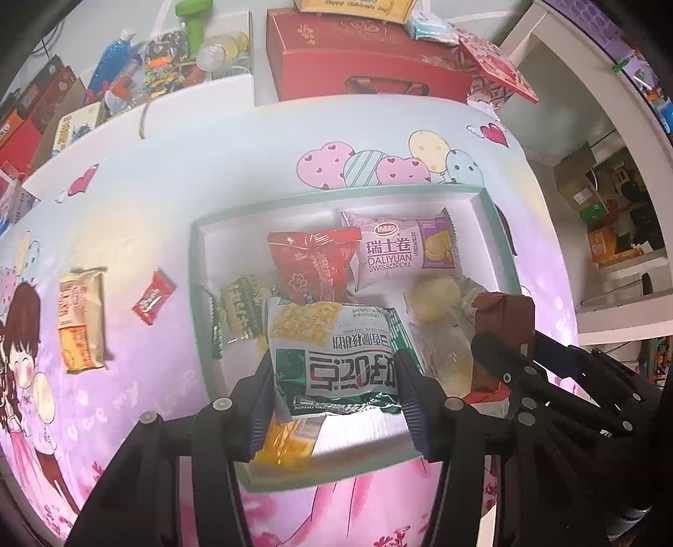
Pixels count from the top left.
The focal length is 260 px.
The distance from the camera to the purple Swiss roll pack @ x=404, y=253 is 19 centimetres.
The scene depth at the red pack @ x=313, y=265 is 17 centimetres.
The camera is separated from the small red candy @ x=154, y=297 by 18 centimetres.
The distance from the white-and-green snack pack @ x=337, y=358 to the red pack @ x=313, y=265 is 8 centimetres.
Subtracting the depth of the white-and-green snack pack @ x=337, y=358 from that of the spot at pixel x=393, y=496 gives 9 centimetres.
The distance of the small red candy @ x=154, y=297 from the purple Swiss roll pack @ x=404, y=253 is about 21 centimetres.
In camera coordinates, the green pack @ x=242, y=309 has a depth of 18 centimetres.
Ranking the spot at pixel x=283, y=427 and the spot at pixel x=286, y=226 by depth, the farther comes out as the spot at pixel x=286, y=226.
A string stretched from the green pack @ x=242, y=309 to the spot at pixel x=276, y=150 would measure 17 centimetres.
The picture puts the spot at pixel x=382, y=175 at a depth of 24 centimetres.
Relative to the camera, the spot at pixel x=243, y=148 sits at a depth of 23 centimetres.
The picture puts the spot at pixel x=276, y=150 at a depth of 23 centimetres.
